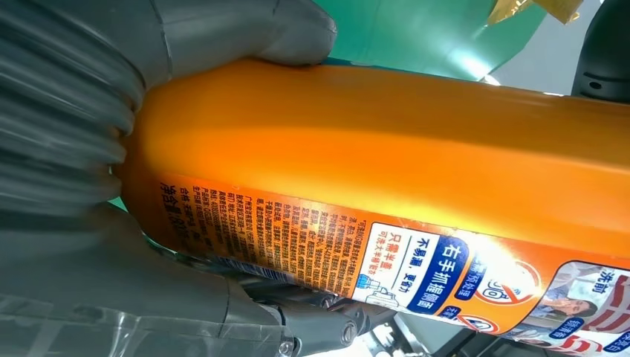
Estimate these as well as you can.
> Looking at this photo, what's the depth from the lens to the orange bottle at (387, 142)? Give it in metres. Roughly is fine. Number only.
0.08
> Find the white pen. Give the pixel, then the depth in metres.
not visible
